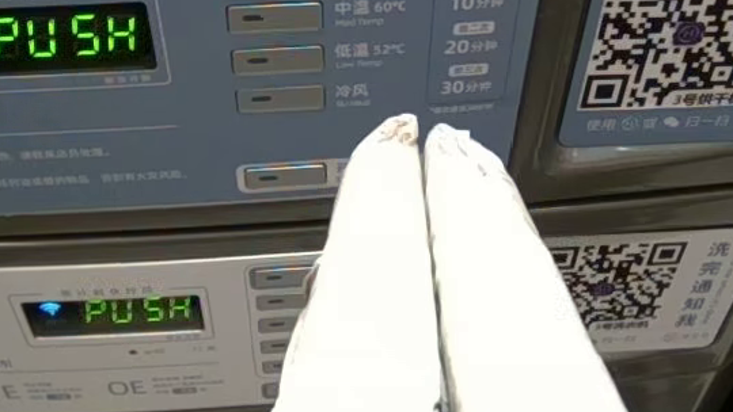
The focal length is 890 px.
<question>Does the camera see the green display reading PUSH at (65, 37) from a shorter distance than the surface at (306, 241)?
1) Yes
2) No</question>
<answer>1)</answer>
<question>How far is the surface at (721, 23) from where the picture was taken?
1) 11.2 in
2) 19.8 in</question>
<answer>1)</answer>
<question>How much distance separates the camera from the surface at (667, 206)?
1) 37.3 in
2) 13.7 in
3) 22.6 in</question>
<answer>2)</answer>
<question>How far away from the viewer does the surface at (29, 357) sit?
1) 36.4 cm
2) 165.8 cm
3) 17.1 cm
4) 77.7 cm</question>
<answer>1)</answer>
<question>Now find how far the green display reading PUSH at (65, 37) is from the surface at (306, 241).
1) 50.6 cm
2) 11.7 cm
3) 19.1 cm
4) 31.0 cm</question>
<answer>2)</answer>
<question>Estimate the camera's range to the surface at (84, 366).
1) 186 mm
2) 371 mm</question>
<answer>2)</answer>
